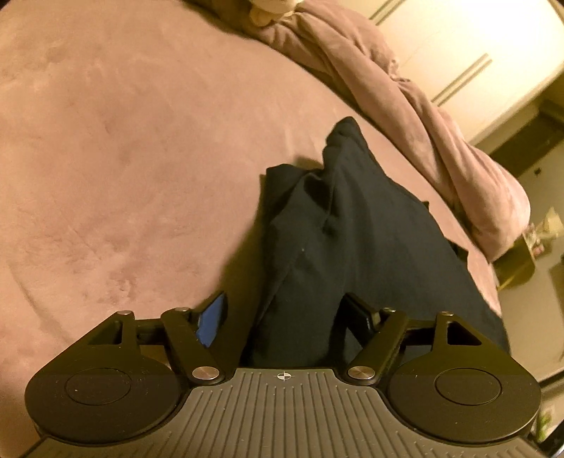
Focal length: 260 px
Is it the spot at (361,384) or the spot at (472,84) that's farther from the camera?
(A) the spot at (361,384)
(B) the spot at (472,84)
B

Is it the spot at (113,216) or the spot at (380,112) that's farther from the camera?
(A) the spot at (113,216)
(B) the spot at (380,112)
B

Is it the spot at (142,265) or the spot at (234,117) that's farther from the camera?
(A) the spot at (142,265)
(B) the spot at (234,117)
B

What distance separates the spot at (234,117) from the spot at (142,265)?
(A) 46.1 centimeters
(B) 21.4 centimeters
(C) 214.0 centimeters
(D) 99.3 centimeters
B

Calculate the distance from the spot at (460,231) to the spot at (380,112).
(A) 39.5 centimeters
(B) 4.6 centimeters
(C) 9.4 centimeters
(D) 19.2 centimeters
A

